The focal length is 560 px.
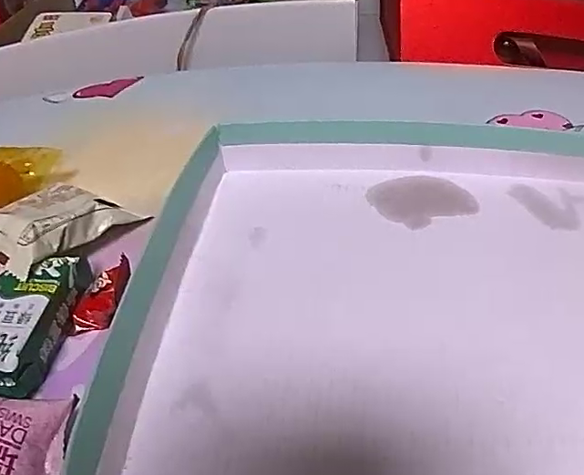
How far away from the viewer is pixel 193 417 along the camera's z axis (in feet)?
0.636

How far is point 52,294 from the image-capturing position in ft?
0.730

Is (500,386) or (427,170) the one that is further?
(427,170)

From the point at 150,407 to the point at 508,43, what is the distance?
17.87 inches

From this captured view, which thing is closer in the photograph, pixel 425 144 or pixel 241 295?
pixel 241 295

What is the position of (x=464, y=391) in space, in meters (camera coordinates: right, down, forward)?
(0.063, 0.055, 0.191)

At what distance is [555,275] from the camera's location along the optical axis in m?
0.233

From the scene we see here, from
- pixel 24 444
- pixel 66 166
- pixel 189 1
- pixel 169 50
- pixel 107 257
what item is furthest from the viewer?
pixel 189 1

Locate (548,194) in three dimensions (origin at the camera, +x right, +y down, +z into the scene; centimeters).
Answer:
(13.8, -2.7, 28.2)

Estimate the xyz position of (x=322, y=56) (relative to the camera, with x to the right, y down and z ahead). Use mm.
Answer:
(24, -161, 478)

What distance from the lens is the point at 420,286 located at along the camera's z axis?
23.5 cm

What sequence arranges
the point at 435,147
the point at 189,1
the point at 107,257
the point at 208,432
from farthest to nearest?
the point at 189,1 → the point at 435,147 → the point at 107,257 → the point at 208,432

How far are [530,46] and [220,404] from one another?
1.476 feet

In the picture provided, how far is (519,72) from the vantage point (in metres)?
0.418

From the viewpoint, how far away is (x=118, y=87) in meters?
0.434

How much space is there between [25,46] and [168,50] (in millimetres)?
145

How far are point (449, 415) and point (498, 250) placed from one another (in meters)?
0.096

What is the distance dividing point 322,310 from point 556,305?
0.329 ft

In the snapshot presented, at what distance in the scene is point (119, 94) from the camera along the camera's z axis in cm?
42.2

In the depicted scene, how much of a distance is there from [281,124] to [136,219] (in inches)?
3.62

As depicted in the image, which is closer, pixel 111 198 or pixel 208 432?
pixel 208 432

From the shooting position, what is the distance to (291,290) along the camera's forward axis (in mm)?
240

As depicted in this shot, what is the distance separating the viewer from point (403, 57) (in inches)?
19.30
